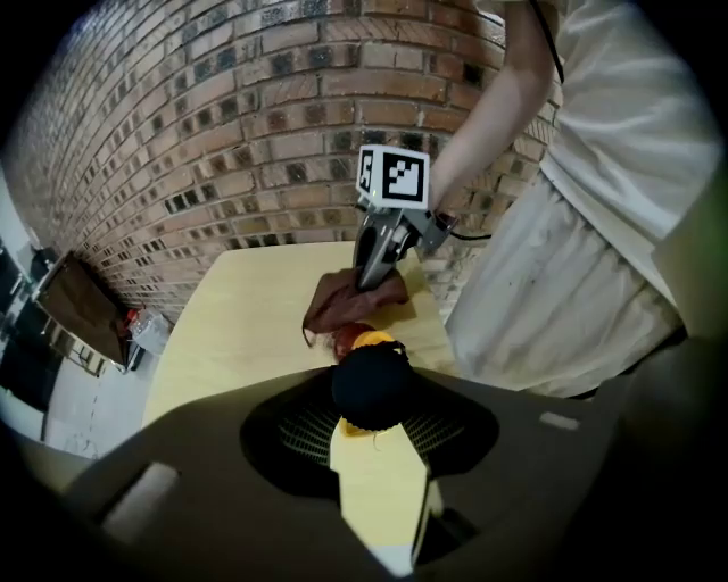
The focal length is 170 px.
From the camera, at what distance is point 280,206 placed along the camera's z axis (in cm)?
39.8

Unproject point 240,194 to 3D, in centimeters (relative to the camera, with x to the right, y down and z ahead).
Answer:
(-32.8, -23.9, 35.7)

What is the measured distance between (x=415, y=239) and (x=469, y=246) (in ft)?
1.31

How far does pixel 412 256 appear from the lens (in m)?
0.45

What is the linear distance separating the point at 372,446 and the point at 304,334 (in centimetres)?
20.8

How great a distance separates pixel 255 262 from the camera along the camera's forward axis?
1.415 feet

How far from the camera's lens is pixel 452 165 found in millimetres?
195

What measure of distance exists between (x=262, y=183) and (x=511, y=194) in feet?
2.23

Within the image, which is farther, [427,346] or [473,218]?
[473,218]

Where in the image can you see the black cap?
[370,383]

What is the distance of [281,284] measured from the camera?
37.5 centimetres

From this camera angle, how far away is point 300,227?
45.2 centimetres

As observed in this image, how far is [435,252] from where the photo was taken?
54.0 cm

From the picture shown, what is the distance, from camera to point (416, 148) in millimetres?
311

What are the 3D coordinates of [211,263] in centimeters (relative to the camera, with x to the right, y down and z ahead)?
(-58.4, -8.8, 51.2)

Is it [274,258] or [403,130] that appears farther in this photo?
[274,258]

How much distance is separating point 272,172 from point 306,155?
3.66 inches

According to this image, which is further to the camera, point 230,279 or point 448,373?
point 230,279
